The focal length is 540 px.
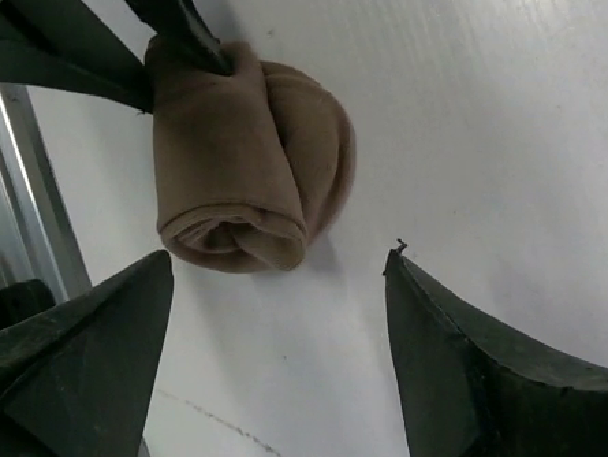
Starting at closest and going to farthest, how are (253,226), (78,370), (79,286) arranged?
(78,370) → (253,226) → (79,286)

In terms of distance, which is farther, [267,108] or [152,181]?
[152,181]

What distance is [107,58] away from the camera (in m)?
0.18

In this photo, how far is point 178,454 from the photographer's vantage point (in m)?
0.27

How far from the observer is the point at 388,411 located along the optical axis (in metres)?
0.22

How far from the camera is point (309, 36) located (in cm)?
21.5

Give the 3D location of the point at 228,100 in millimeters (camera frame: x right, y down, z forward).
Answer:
(-27, -45, 188)

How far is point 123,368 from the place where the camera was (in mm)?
111

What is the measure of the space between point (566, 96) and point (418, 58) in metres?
0.05

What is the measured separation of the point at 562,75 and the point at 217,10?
14.1 centimetres

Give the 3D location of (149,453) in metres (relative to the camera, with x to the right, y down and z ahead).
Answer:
(-0.078, 0.113, 0.273)

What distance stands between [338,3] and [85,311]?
16.1 centimetres

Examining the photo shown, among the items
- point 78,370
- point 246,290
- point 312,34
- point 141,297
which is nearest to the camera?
point 78,370

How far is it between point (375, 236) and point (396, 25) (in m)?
0.08

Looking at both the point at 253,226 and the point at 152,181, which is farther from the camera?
the point at 152,181

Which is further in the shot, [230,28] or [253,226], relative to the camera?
[230,28]

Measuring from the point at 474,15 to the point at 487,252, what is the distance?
0.09m

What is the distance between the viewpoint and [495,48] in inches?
7.51

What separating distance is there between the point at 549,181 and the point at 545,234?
19 mm

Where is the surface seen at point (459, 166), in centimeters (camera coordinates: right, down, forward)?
(5.8, -2.3, 20.1)

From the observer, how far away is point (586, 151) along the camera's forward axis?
0.18 meters

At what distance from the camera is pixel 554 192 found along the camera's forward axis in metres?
0.19

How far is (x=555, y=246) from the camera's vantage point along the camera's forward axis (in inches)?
7.57
